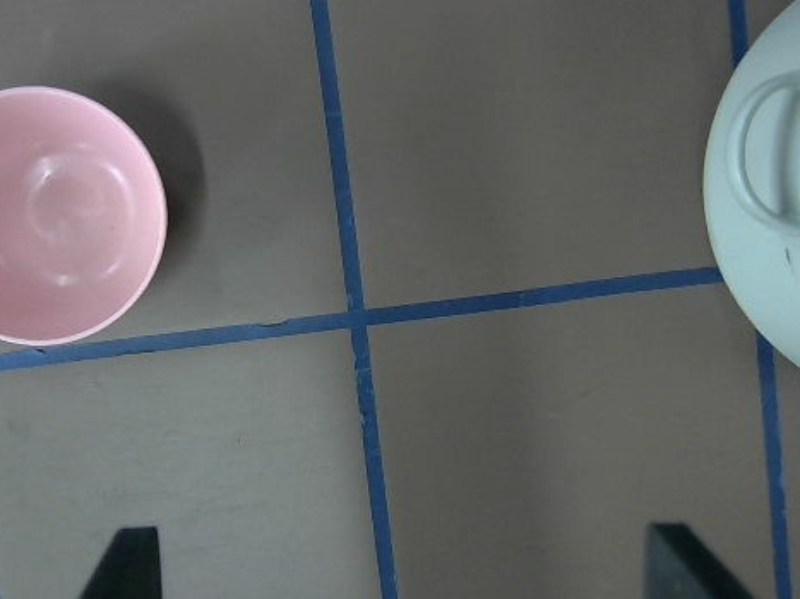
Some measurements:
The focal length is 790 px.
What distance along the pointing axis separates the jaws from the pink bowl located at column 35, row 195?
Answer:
31 centimetres along the approach axis.
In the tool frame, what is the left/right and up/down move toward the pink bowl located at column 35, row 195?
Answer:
Move 19 centimetres to the left and 6 centimetres up.
